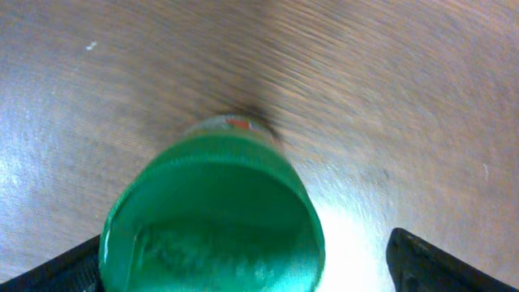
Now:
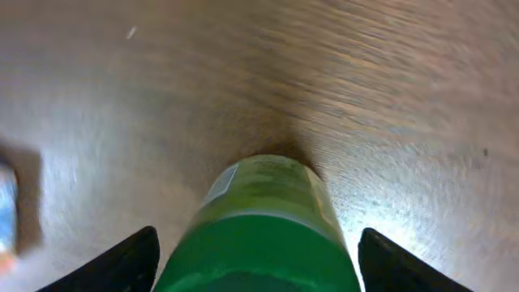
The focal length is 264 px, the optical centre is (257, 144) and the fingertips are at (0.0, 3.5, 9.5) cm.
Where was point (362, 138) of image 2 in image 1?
[291, 156]
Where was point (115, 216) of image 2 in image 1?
[55, 219]
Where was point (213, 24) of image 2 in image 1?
[168, 49]
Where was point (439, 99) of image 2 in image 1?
[351, 128]
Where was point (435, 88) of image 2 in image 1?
[349, 119]
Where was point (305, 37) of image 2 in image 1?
[247, 69]
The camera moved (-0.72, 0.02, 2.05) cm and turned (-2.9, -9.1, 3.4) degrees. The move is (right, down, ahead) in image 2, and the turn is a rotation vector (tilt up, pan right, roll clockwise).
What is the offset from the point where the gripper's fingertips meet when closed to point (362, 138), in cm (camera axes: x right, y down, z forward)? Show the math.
Match in image 1: (291, 156)
Lens distortion: small
With the camera's turn undone = (291, 156) rotated by (2.9, 9.1, -3.4) degrees = (335, 139)
Parallax in x = 335 - 362 = -27 px
Pixels from centre = 335 - 257 = 78 px
Depth = (focal length * move right - pixels from centre * move ahead) / parallax = (264 * (-0.72) - 78 * 2.05) / (-27) = (-190.08 - 159.9) / (-27) = -349.98 / (-27) = 13.0 cm
Right of the camera = (x - centre x) * depth / focal length = (362 - 257) * 13.0 / 264 = 5.2 cm
Down from the camera = (y - centre y) * depth / focal length = (138 - 144) * 13.0 / 264 = -0.3 cm
From the fingertips = (right, down, depth) - fingertips = (5.2, -0.3, 13.0) - (0.0, 3.5, 9.5) = (5.2, -3.8, 3.5) cm
Between the fingers? no
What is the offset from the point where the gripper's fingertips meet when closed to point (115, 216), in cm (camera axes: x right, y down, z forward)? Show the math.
Match in image 1: (55, 219)
Lens distortion: small
With the camera's turn undone = (55, 219) rotated by (2.9, 9.1, -3.4) degrees = (120, 208)
Parallax in y = 208 - 216 = -8 px, too small to triangulate
Estimated depth ≈ 16.1 cm
Right of the camera = (x - centre x) * depth / focal length = (115 - 257) * 16.1 / 264 = -8.7 cm
Down from the camera = (y - centre y) * depth / focal length = (216 - 144) * 16.1 / 264 = 4.4 cm
From the fingertips = (right, down, depth) - fingertips = (-8.7, 4.4, 16.1) - (0.0, 3.5, 9.5) = (-8.7, 0.9, 6.6) cm
Between the fingers? no
